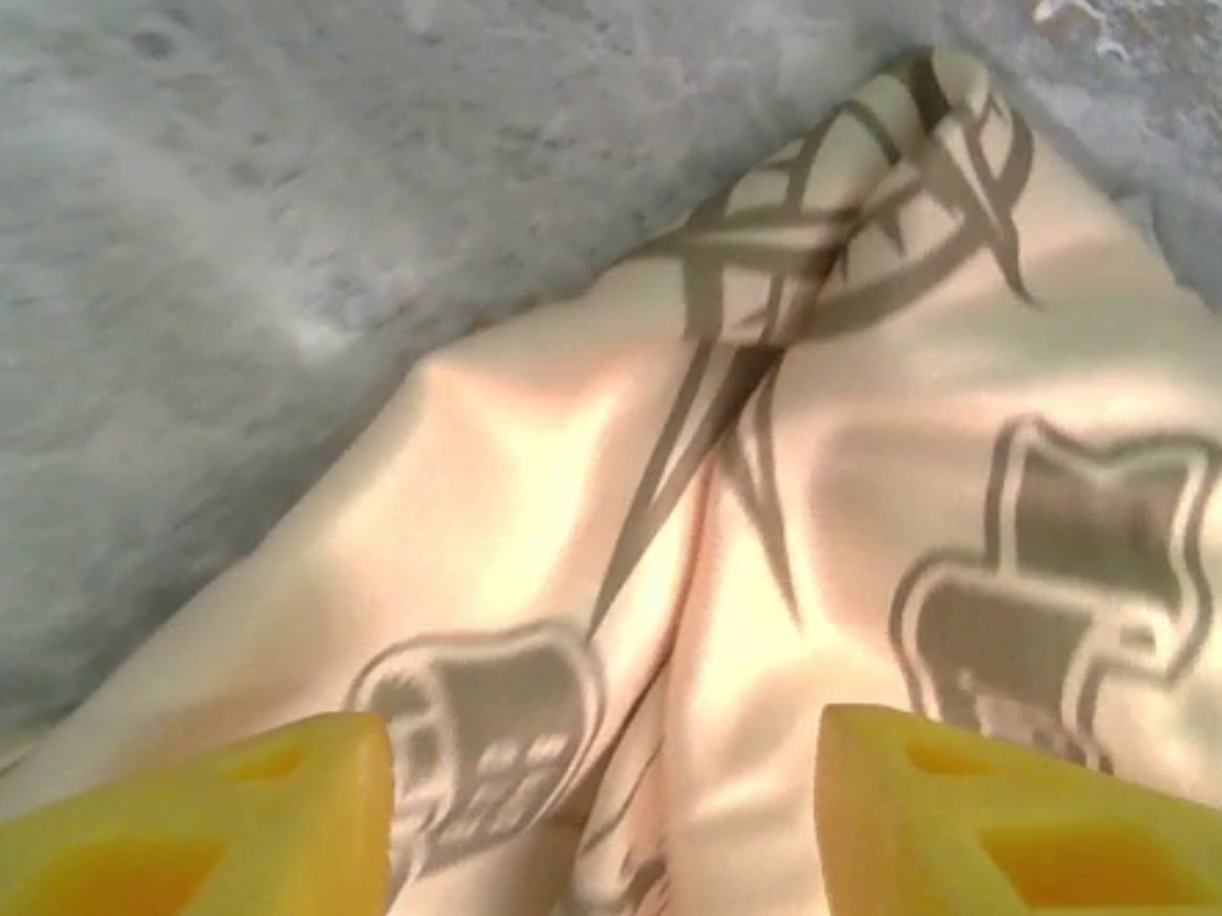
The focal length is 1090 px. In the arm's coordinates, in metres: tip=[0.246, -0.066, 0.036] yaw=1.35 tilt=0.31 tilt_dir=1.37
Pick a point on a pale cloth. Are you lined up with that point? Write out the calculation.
Pale cloth: pixel (895, 434)
Spot straight below the gripper: (541, 635)
Offset right in the image: about 0.033 m
Offset up in the image: about 0.020 m
Image right, in the arm's axes = (cos(yaw), sin(yaw)) = (cos(1.35), sin(1.35)) = (0.219, 0.976)
Image up, in the arm's axes = (-sin(yaw), cos(yaw)) = (-0.976, 0.219)
Move = offset right * image right + offset up * image up = 0.033 * (0.219, 0.976) + 0.020 * (-0.976, 0.219) = (-0.012, 0.037) m
New position = tip + move = (0.246, -0.066) + (-0.012, 0.037) = (0.234, -0.029) m
Length of the move = sqrt((-0.012)^2 + 0.037^2) = 0.039 m
Lined up (within 0.02 m)? 0.039 >= 0.02, so no
